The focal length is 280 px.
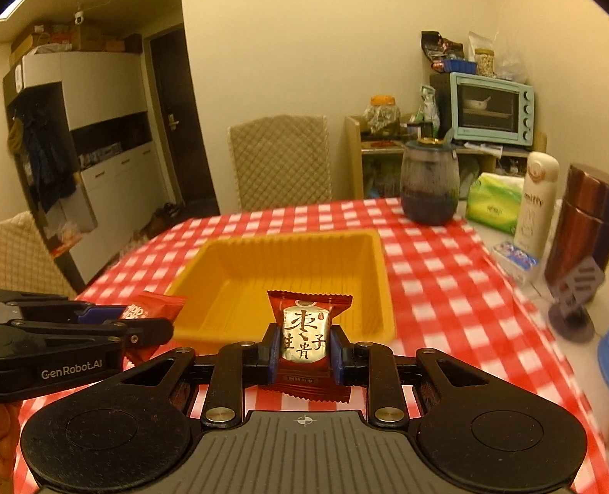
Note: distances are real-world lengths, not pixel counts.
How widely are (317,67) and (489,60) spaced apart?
80.3 cm

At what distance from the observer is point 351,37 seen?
1.104m

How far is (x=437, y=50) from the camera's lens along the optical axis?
1055mm

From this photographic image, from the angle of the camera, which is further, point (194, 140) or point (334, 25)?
point (194, 140)

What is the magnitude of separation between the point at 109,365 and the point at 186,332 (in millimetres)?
179

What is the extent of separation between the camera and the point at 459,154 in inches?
45.32

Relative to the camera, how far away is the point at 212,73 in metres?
1.209

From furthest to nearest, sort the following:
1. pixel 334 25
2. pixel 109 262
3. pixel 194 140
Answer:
1. pixel 194 140
2. pixel 109 262
3. pixel 334 25

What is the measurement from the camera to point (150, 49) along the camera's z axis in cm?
229.8

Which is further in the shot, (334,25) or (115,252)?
(115,252)

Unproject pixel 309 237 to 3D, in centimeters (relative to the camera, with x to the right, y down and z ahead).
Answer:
(0.8, -1.3, 41.8)

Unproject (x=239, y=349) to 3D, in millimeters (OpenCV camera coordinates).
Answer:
(-21, 34, 89)

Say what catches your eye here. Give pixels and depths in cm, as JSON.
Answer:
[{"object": "gold-labelled snack packet", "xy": [305, 335], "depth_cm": 13.0}]

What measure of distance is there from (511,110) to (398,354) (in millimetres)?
1276

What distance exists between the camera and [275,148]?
3.871 ft

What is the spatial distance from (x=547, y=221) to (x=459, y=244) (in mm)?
176

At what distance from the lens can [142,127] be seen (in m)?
2.596

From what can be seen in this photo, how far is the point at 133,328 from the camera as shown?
5.56 inches
